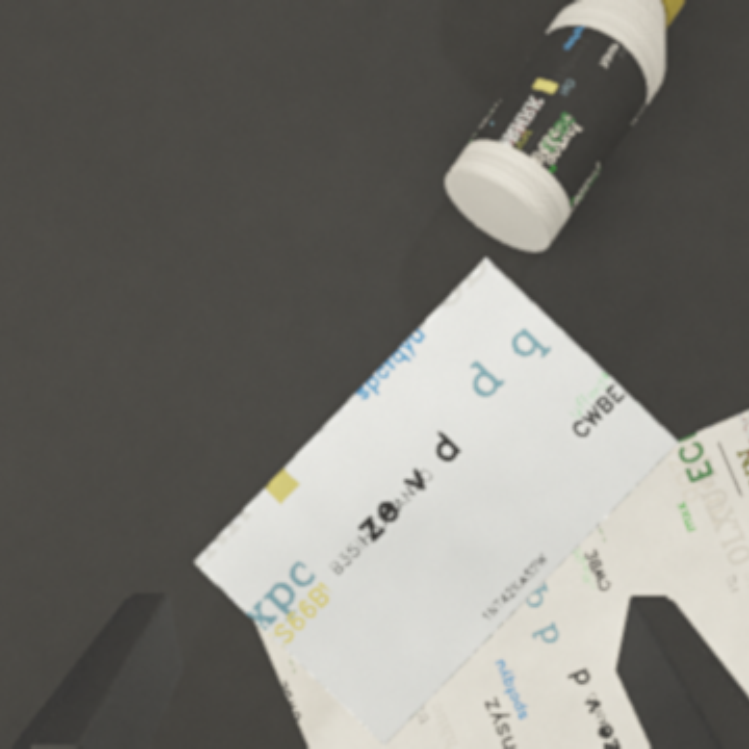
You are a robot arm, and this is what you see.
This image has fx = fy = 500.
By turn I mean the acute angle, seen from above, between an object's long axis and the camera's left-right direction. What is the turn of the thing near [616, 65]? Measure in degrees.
55

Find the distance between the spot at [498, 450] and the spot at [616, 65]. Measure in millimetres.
172

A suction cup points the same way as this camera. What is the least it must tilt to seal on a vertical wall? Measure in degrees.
87

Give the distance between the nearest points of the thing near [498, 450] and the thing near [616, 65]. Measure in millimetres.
51

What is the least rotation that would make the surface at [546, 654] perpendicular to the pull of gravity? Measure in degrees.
0

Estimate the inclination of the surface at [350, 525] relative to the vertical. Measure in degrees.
90

